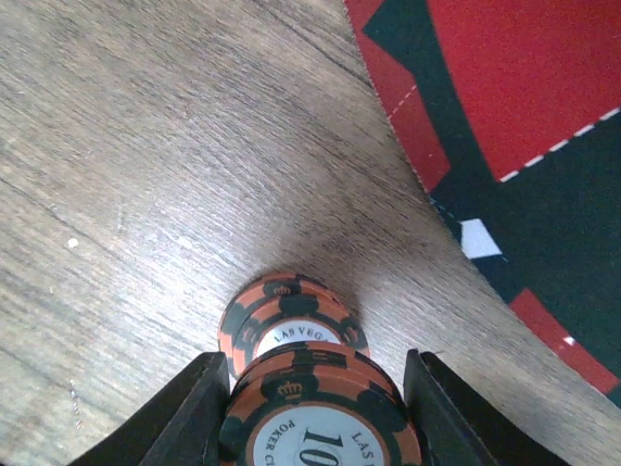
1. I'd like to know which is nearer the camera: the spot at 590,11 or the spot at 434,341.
the spot at 590,11
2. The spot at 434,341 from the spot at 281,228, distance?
about 6.0 cm
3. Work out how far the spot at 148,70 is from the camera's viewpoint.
about 11.8 cm
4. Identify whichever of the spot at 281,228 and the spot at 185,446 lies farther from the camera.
the spot at 281,228
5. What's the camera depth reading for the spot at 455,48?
about 11.1 cm
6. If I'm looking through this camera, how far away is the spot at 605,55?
about 10.9 cm
